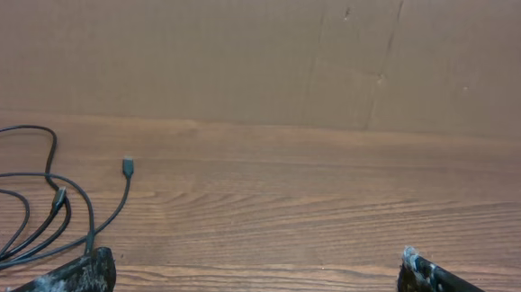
I need to line up with the small plug @ [127, 162]. How far sideways? Measure in mm. Tell me briefly.
Answer: About 192 mm left.
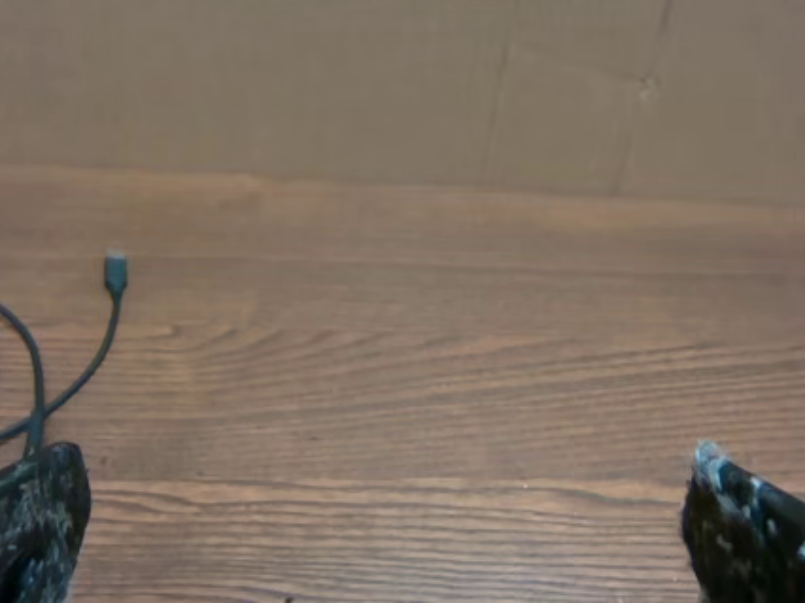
I need to line up with the small plug @ [118, 263]. How far sideways? Measure in mm. Tell me briefly.
Answer: About 189 mm left.
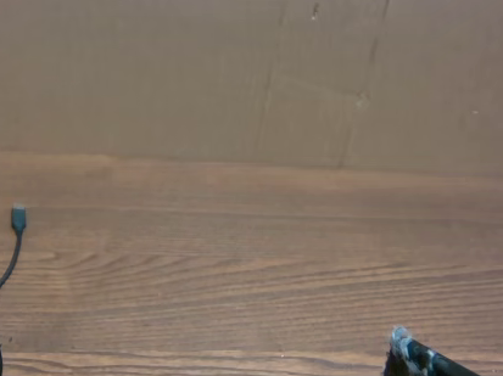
I need to line up with the small plug @ [20, 212]. How far sideways? Measure in mm. Tell me briefly.
Answer: About 189 mm left.
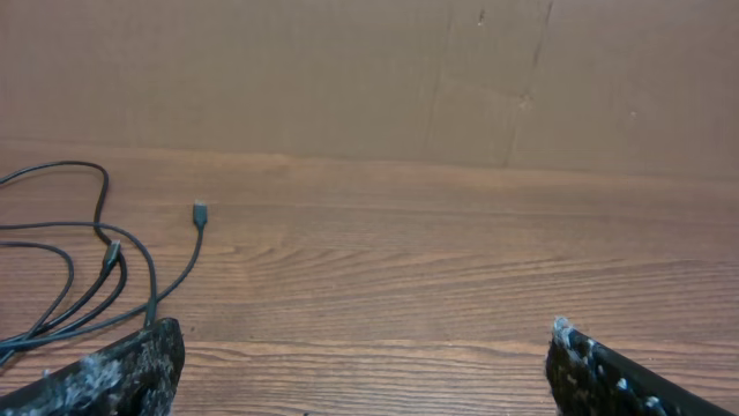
I need to line up with the small plug @ [199, 208]. How far sideways? Measure in mm. Tell me briefly.
Answer: About 191 mm left.
